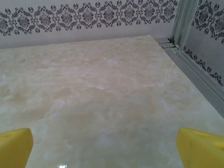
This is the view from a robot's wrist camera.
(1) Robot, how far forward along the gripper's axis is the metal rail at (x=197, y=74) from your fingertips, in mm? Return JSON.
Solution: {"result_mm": 241}
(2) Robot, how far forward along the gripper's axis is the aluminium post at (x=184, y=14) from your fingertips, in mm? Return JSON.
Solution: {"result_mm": 365}
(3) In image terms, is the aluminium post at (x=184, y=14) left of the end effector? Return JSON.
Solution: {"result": false}
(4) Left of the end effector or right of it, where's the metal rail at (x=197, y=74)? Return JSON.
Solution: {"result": "right"}
